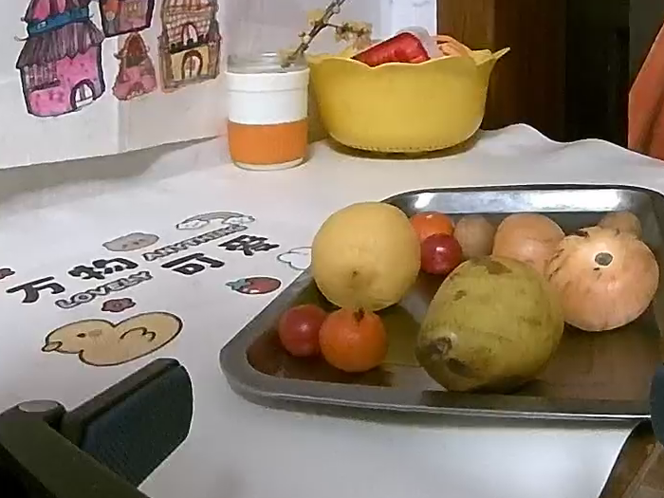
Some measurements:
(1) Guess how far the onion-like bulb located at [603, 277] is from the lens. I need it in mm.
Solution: 306 mm
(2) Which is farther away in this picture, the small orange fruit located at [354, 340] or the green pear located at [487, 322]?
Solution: the small orange fruit
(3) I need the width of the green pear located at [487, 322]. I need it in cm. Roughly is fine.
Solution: 5 cm
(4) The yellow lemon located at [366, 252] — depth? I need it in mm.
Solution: 341 mm
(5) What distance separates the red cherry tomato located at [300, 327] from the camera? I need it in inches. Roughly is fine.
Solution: 12 in
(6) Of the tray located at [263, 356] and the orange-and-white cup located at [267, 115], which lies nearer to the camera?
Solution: the tray
